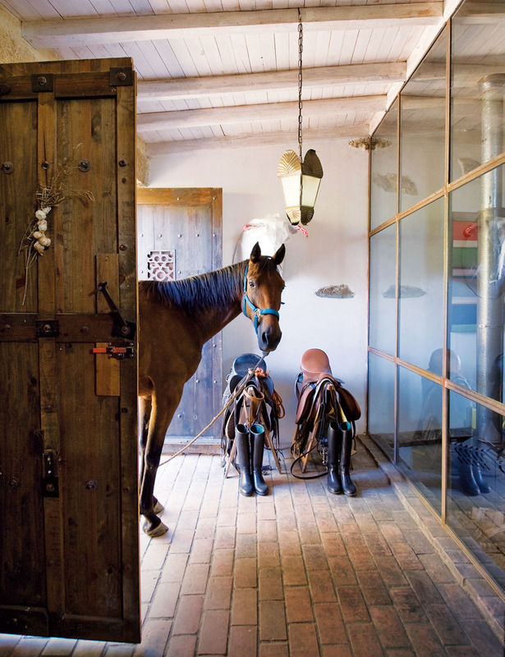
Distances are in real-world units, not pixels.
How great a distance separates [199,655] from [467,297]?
7.42ft

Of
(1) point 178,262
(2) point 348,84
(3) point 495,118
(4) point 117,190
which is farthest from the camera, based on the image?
(1) point 178,262

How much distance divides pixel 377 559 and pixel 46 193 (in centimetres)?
251

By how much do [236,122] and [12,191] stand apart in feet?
8.78

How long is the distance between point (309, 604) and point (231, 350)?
2664mm

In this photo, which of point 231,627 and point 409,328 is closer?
point 231,627

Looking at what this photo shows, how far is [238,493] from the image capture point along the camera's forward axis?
3.08 meters

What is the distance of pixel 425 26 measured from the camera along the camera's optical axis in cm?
263

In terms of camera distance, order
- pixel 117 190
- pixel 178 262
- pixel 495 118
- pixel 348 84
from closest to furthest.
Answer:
pixel 117 190, pixel 495 118, pixel 348 84, pixel 178 262

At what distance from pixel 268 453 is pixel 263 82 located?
10.7ft

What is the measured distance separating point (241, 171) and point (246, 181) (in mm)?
119

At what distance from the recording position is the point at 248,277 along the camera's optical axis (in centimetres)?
254

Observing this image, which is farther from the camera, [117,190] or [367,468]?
[367,468]

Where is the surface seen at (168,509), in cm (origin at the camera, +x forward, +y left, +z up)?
(286, 61, -132)

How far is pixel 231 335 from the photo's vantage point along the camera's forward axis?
4.25m

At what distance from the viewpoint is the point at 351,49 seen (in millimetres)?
2865

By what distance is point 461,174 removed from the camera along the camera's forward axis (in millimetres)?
2324

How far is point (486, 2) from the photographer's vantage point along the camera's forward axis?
208 centimetres

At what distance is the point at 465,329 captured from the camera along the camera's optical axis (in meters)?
2.34

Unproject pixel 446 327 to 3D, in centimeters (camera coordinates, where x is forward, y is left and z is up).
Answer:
(249, -124, 1)

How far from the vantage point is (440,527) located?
2473mm

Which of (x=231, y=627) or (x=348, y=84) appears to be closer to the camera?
(x=231, y=627)

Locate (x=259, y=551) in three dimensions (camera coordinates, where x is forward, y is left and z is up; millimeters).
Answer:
(2336, -44, -1332)
